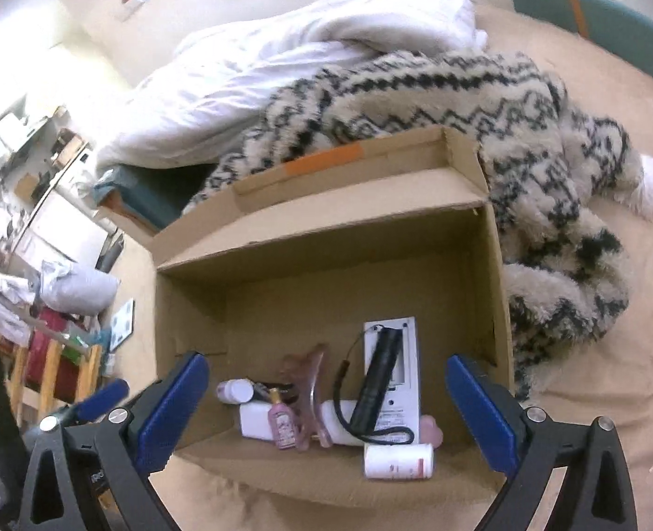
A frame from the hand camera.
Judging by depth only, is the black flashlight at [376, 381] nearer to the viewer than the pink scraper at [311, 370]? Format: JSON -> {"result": true}
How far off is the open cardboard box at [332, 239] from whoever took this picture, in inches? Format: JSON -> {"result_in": 7.9}
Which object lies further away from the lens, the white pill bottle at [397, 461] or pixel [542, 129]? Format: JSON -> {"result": "pixel [542, 129]"}
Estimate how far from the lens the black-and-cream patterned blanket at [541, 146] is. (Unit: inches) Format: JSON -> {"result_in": 8.8}
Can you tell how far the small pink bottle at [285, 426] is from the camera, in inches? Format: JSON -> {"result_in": 9.6}
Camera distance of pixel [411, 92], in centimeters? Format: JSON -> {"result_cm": 31.7}
